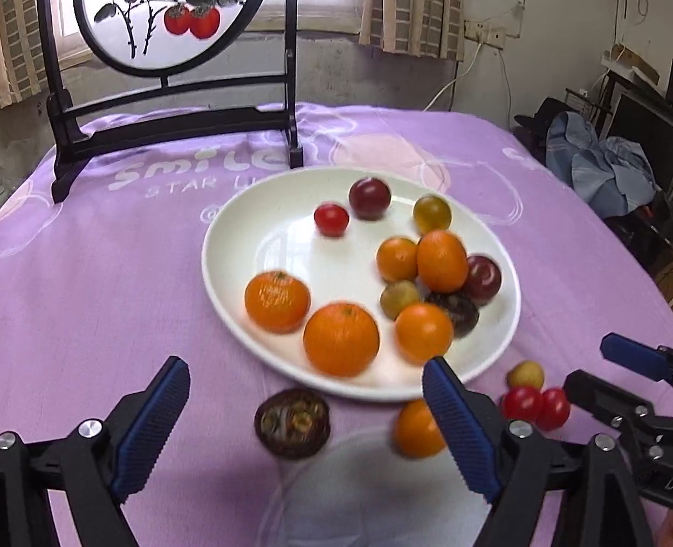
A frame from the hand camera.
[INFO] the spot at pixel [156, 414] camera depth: 8 cm
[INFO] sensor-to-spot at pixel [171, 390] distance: 9 cm
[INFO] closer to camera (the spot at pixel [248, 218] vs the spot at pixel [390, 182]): the spot at pixel [248, 218]
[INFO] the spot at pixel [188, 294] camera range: 24 cm
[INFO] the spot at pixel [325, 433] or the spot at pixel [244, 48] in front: the spot at pixel [325, 433]
